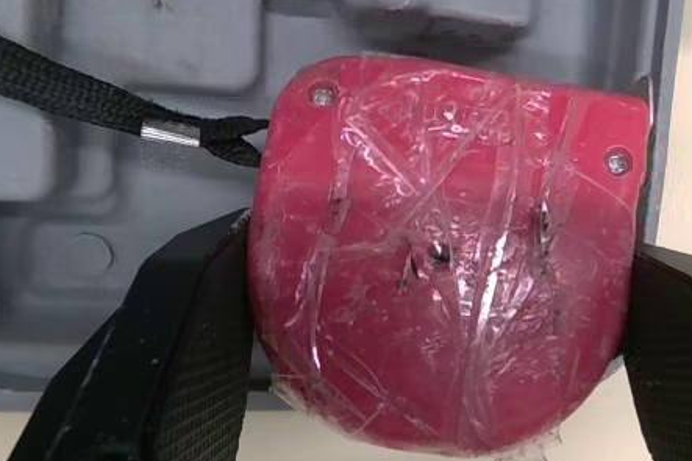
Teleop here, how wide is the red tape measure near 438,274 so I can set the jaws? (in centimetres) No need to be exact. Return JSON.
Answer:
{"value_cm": 6}
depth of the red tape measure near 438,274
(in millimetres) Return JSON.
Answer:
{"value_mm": 84}
